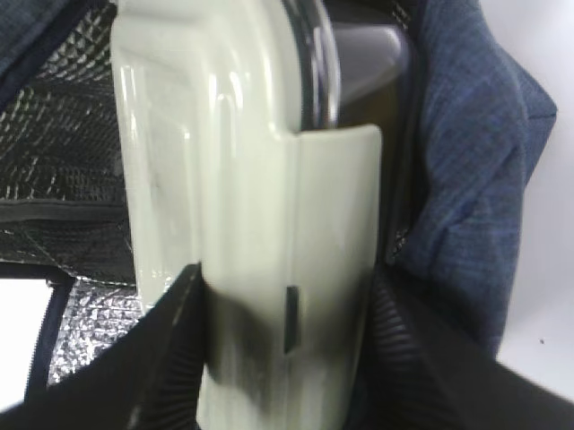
- the lunch box at (242, 224) distance to camera: 3.6 inches
- point (387, 391) camera range: 3.5 inches
- point (221, 279) distance from viewpoint: 3.9 inches
- closer to camera (point (493, 374) vs point (187, 302)): Point (493, 374)
- point (166, 320) range from camera: 3.4 inches
- point (113, 374) depth: 2.7 inches
- point (272, 120) distance from lens: 3.2 inches
